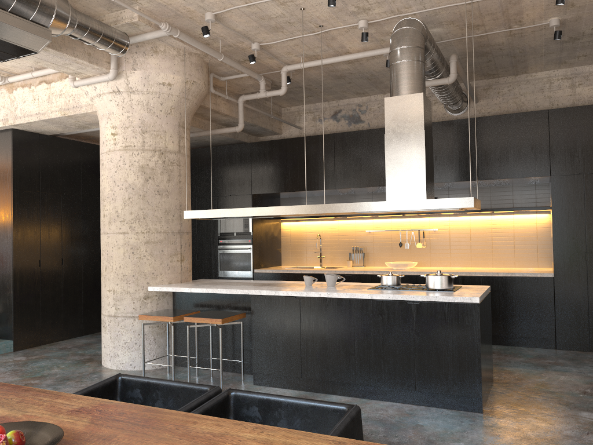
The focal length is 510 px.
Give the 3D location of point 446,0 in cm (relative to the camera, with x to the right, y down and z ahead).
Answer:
(149, -221, 512)

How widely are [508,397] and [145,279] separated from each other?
12.9 feet

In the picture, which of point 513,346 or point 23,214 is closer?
point 513,346

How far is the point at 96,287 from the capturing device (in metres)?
8.20

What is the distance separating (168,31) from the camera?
5145 millimetres

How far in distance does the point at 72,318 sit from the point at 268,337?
163 inches

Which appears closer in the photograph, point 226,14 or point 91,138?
point 226,14

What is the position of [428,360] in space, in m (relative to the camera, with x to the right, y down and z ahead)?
(1.13, 1.18, 4.39)

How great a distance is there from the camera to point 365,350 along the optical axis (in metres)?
4.63

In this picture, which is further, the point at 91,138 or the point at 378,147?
the point at 91,138

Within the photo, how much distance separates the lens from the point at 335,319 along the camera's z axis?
476 centimetres

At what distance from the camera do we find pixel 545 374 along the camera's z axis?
17.4ft

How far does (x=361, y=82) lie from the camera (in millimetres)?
7819

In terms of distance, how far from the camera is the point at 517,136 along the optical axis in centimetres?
665

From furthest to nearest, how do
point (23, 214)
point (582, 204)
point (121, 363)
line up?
1. point (23, 214)
2. point (582, 204)
3. point (121, 363)

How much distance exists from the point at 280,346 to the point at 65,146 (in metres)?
4.91

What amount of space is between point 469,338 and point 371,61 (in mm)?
4103

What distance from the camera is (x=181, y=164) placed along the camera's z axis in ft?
20.3

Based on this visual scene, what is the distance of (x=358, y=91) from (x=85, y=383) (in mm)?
5768

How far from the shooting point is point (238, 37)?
19.5 ft

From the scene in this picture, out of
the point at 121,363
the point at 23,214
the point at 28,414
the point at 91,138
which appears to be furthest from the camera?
the point at 91,138

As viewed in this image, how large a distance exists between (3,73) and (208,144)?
3460 millimetres

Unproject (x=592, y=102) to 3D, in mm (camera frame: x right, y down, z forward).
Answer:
(4139, -1679, 7176)
